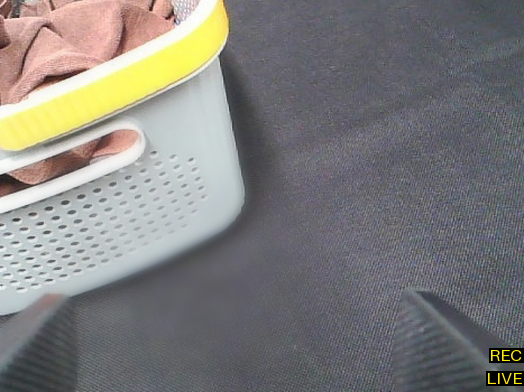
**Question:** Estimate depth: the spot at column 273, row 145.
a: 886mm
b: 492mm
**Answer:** b

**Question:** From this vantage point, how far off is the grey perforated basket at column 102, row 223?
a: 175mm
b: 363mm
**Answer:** b

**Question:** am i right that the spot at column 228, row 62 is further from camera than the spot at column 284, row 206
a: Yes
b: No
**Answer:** a

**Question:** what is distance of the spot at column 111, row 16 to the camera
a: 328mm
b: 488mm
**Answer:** b

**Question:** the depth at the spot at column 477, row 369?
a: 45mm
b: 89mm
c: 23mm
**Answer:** b

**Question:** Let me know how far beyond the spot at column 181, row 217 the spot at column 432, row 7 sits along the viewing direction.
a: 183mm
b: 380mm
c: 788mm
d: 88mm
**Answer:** a

